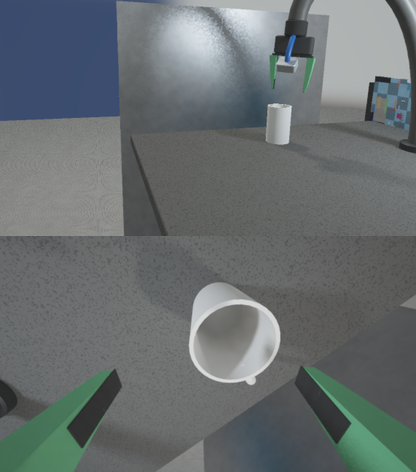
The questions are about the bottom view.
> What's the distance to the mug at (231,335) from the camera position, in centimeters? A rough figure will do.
It's 21 cm away.
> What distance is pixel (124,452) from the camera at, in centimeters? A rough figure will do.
Depth: 36 cm.
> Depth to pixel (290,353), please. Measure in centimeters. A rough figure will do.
Close to 26 cm.
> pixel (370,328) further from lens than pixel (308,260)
Yep.
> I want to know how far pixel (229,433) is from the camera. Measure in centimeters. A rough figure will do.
Its depth is about 77 cm.
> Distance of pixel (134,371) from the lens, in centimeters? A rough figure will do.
About 26 cm from the camera.
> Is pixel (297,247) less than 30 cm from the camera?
Yep.
